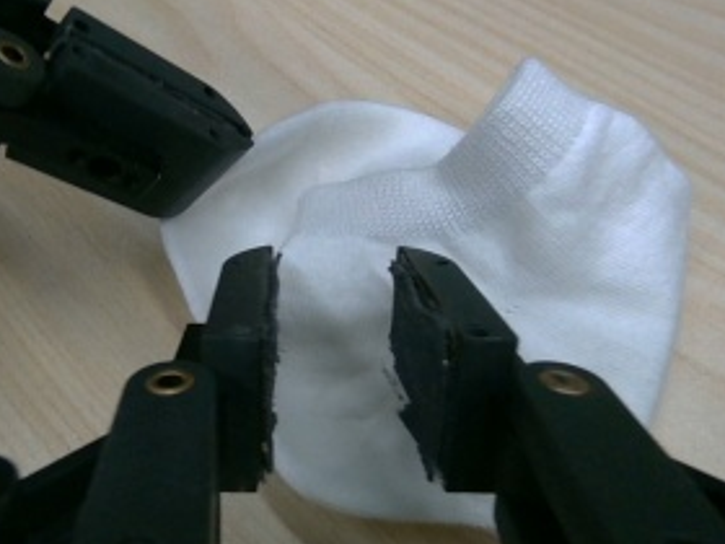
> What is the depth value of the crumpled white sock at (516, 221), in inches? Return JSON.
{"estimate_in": 4.5}
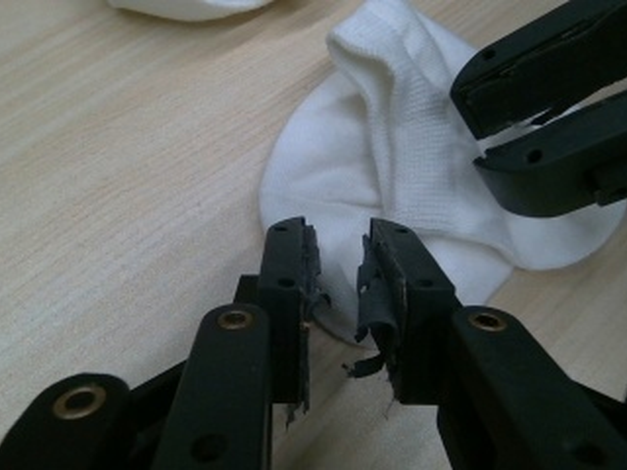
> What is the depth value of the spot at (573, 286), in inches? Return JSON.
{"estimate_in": 4.9}
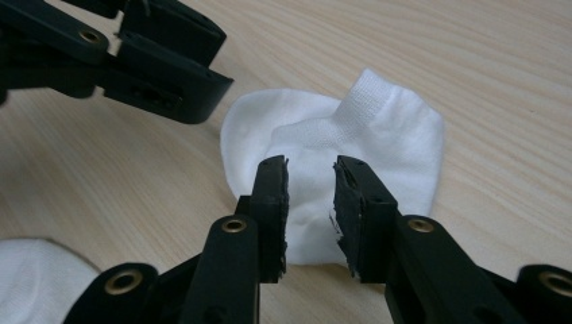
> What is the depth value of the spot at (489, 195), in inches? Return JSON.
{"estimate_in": 5.5}
